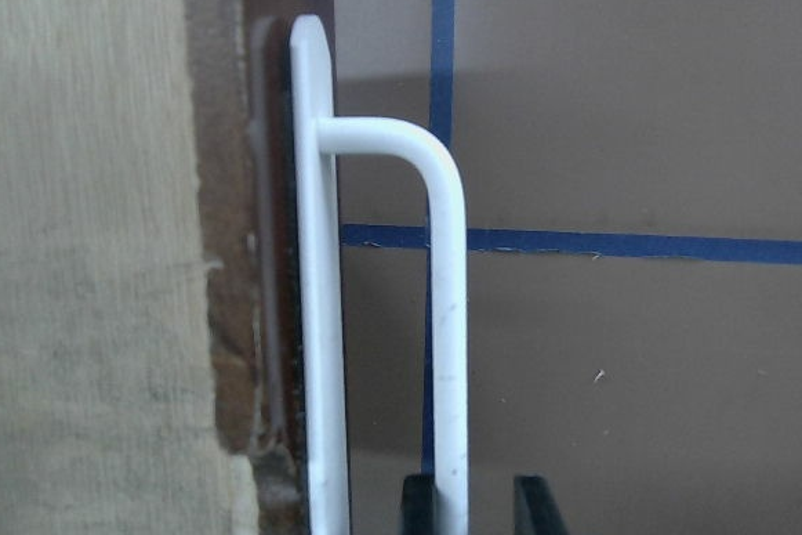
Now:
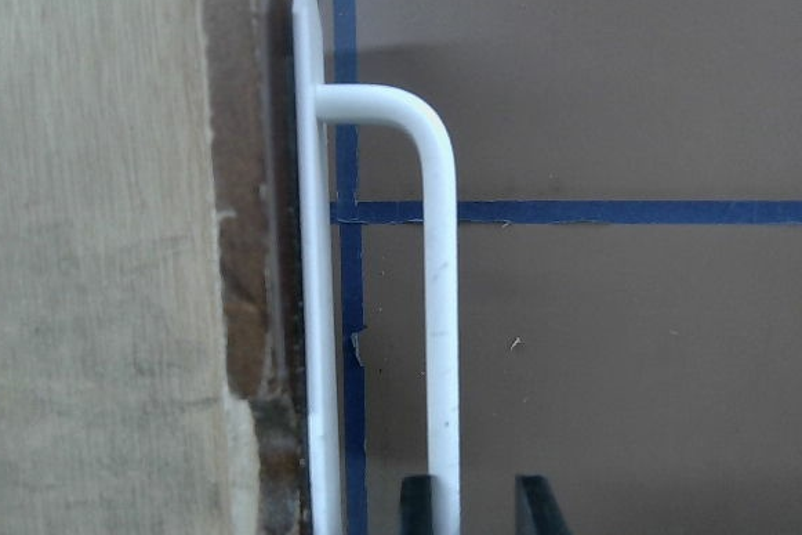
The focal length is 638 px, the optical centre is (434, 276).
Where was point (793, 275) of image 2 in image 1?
out of view
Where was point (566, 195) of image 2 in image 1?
[659, 230]
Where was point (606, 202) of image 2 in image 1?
[700, 239]
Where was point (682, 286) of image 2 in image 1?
[774, 327]
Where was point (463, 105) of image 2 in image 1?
[558, 136]
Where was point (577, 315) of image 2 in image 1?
[664, 351]
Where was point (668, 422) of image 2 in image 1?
[751, 461]
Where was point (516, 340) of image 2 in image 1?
[600, 373]
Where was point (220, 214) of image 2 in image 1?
moved
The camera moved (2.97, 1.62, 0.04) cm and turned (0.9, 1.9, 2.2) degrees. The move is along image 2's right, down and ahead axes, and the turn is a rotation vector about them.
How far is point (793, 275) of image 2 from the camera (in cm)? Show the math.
In image 1: out of view, so can't triangulate
Depth ≈ 27.1 cm
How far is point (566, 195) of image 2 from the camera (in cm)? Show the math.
In image 1: (659, 230)
Lens distortion: small
Without the rotation = (659, 230) rotated by (-0.9, -1.9, -2.2) degrees = (634, 232)
Disparity in x = 634 - 566 = 68 px
Pixels from centre = 634 - 434 = 200 px
Depth = (focal length · move right - pixels from centre · move ahead) / disparity = (638 · 2.97 - 200 · 0.04) / 68 = (1894.86 - 8) / 68 = 1886.86 / 68 = 27.7 cm
